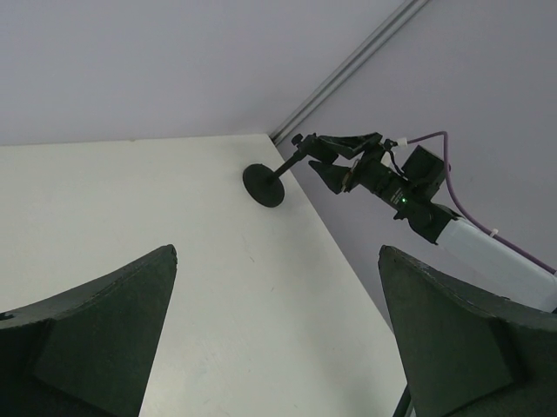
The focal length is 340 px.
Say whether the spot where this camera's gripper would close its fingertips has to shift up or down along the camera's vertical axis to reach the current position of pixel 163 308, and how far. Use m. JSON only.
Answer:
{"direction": "down", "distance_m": 0.020}

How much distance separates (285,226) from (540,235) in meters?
0.511

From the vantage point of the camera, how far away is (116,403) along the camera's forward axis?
97 millimetres

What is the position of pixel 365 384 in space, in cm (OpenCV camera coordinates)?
(16.6, 33.5, 66.5)

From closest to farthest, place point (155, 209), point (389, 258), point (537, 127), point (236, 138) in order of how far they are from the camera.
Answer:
point (389, 258), point (155, 209), point (537, 127), point (236, 138)

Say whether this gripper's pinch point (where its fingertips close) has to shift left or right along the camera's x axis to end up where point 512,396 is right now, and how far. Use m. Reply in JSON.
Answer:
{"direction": "right", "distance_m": 0.047}

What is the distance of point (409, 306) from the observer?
11.4cm

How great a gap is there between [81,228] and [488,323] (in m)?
0.504

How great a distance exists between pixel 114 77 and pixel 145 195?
184 mm

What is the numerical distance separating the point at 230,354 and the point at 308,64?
583mm

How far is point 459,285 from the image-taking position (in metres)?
0.097

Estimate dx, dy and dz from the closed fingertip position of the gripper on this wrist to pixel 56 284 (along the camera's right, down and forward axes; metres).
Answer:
(-0.269, 0.068, 0.258)

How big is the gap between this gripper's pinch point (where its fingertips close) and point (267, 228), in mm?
570

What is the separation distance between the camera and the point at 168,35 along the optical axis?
1.474 ft

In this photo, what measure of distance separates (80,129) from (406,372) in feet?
1.821

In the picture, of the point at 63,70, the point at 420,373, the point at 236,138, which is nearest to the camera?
the point at 420,373

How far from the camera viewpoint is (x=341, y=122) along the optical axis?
0.851 metres

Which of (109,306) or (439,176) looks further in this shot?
(439,176)

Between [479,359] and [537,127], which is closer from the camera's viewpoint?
[479,359]

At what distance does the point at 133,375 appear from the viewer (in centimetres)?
10.8

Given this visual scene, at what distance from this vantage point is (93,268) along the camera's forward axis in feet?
1.465

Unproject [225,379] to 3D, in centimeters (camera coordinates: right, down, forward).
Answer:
(-7.9, 23.7, 48.6)

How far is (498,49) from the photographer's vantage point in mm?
642

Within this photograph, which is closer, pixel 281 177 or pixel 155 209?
pixel 155 209

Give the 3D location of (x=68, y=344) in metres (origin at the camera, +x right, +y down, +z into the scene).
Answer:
(-0.047, 0.029, 0.075)

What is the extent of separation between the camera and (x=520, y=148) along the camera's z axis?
656 mm

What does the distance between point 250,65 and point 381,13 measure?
313mm
